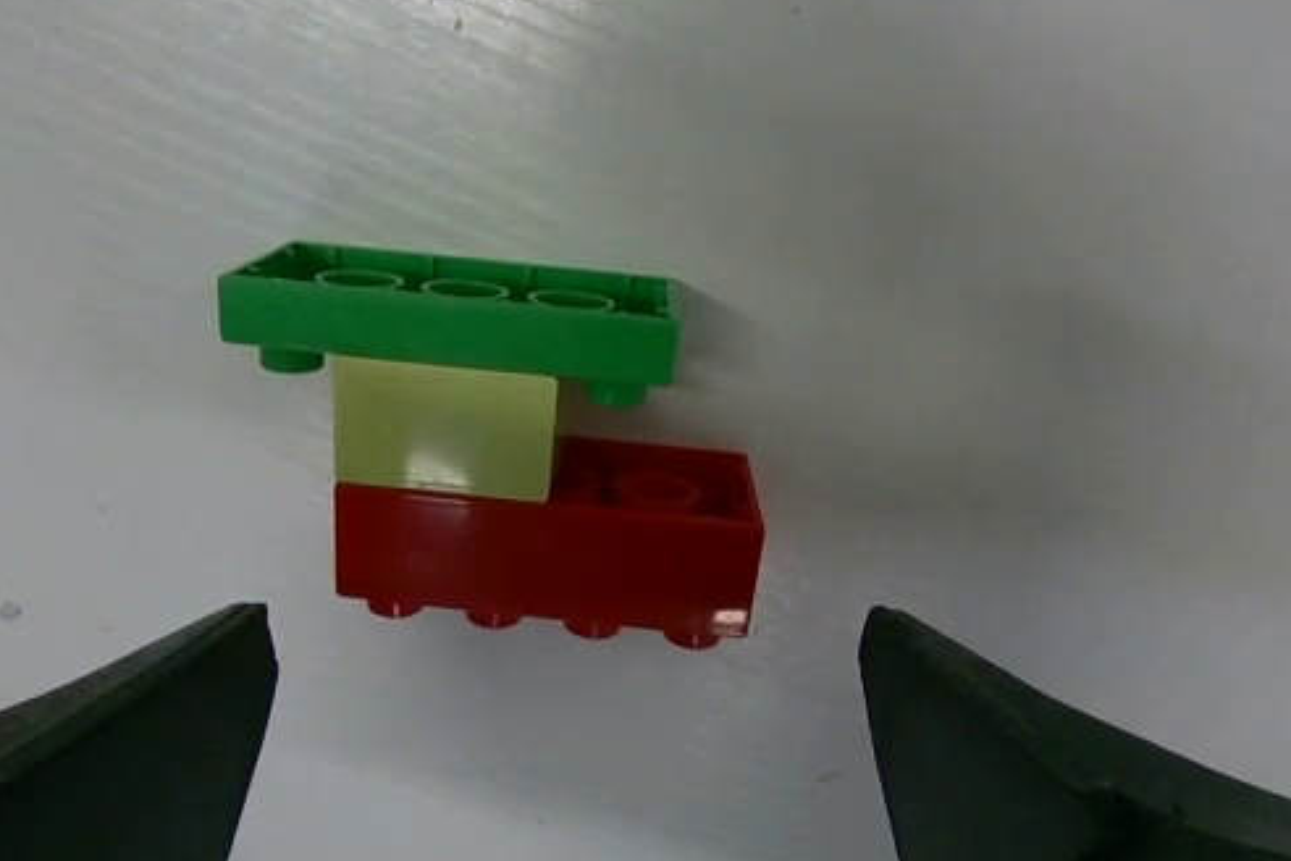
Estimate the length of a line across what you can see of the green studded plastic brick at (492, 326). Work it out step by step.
Real span ≈ 6.3 cm
Endpoints: (220, 299), (676, 345)
Apparent span = √((676 - 220)² + (345 - 299)²) = 458 px
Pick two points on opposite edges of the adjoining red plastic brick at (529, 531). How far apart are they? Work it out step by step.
Real span ≈ 6.3 cm
Endpoints: (337, 511), (760, 555)
Apparent span = √((760 - 337)² + (555 - 511)²) = 425 px
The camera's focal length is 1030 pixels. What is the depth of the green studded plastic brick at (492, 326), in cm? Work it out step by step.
Distance from the camera = focal length · real span / apparent span = 1030 · 6.3 / 458 = 14.2 cm
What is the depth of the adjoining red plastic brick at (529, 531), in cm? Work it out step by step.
Distance from the camera = focal length · real span / apparent span = 1030 · 6.3 / 425 = 15.3 cm
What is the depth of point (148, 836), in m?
0.111
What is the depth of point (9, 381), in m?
0.179
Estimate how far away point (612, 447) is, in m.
0.176
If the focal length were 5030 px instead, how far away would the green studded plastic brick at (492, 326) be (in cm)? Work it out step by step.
Distance from the camera = focal length · real span / apparent span = 5030 · 6.3 / 458 = 69.2 cm
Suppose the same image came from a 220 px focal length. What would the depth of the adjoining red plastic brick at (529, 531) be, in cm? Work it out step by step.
Distance from the camera = focal length · real span / apparent span = 220 · 6.3 / 425 = 3.3 cm
